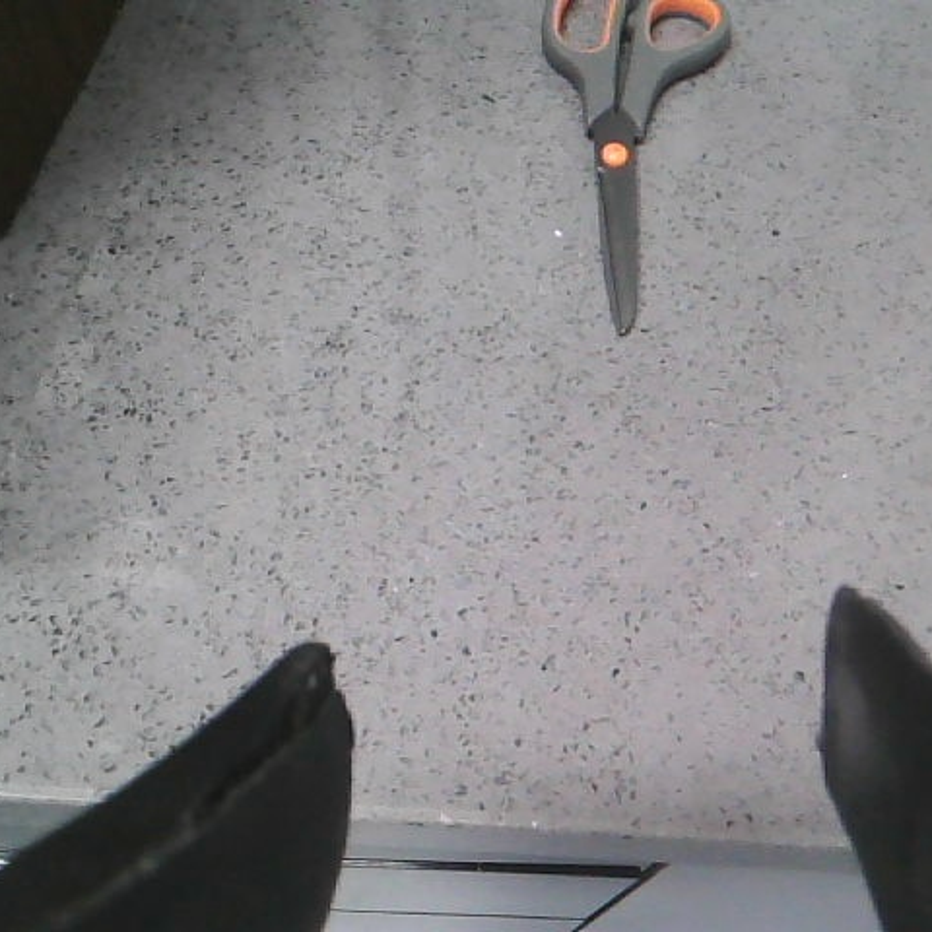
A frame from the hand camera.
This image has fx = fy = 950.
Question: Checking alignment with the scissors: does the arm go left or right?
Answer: Right

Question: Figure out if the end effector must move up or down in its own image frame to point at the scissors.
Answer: Up

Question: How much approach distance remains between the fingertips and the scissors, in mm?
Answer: 324 mm

